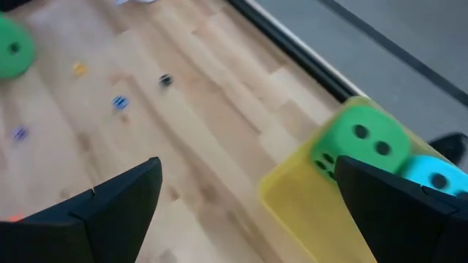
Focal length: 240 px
Hey, is the bright green die at <364, 136> within 34 cm of your fingertips right now? (Y/N) Answer: Y.
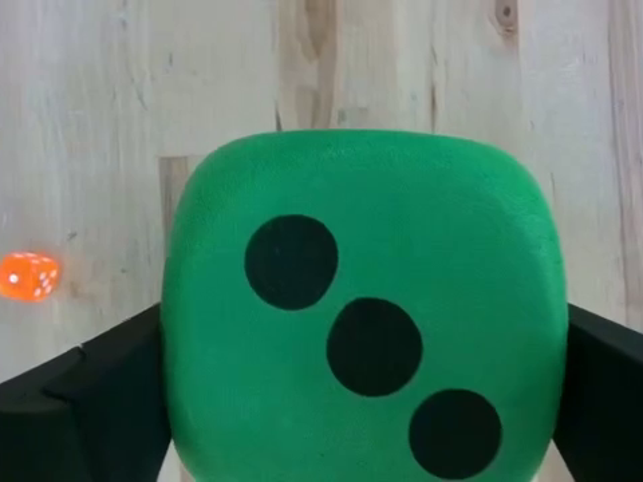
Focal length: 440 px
Hey, is the green die at <365, 315> within 1.8 cm of your fingertips right now? (Y/N) Answer: N.
